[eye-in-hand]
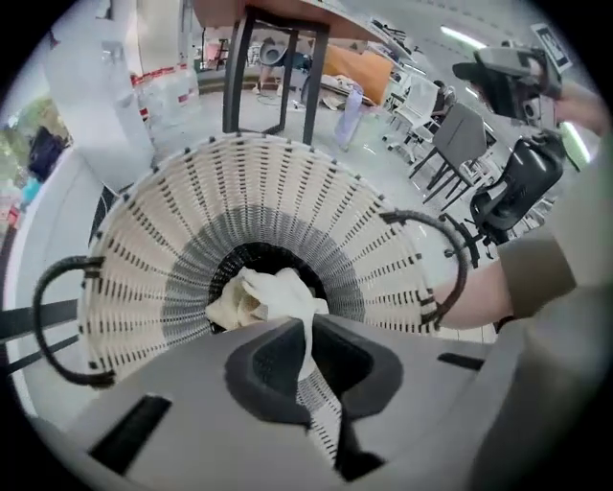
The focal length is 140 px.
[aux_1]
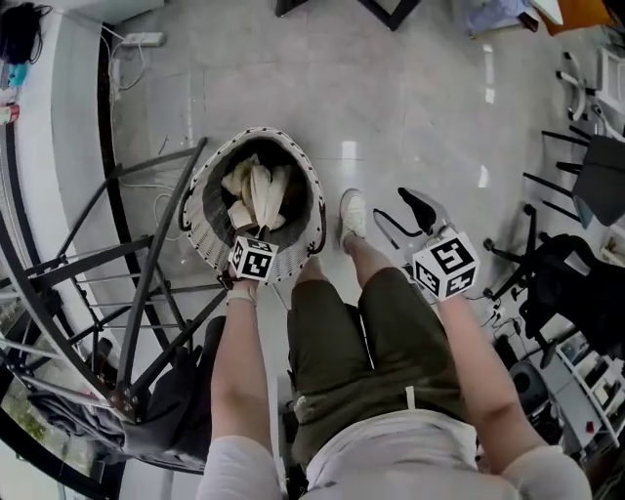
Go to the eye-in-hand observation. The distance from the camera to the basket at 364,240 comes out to 230 mm.
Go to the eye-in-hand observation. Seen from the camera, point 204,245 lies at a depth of 259 mm.
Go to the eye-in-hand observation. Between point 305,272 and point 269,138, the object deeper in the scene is point 305,272.
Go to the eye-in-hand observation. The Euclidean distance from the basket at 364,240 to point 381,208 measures 65 mm.
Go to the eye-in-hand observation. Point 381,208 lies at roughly 181 mm from the camera.
